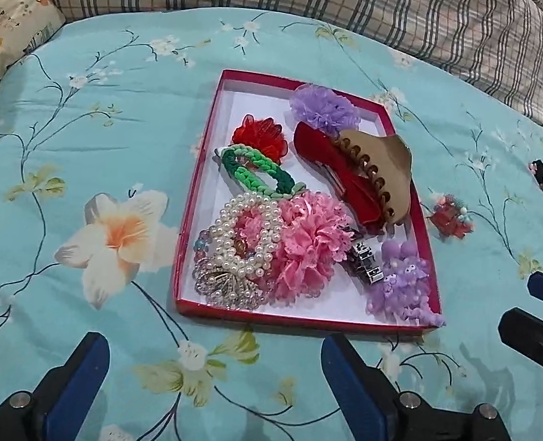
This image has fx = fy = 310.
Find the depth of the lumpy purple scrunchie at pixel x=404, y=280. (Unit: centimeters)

About 23.4 cm from the camera.

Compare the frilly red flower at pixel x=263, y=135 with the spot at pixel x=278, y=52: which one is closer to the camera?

The nearer one is the frilly red flower at pixel x=263, y=135.

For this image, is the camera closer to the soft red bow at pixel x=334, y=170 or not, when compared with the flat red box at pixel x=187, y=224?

no

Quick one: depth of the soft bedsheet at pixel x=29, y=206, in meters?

Approximately 0.221 m.

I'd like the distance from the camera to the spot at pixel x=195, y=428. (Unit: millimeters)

Its depth is about 141 mm.

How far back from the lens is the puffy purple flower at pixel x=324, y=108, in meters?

Roughly 0.328 m.

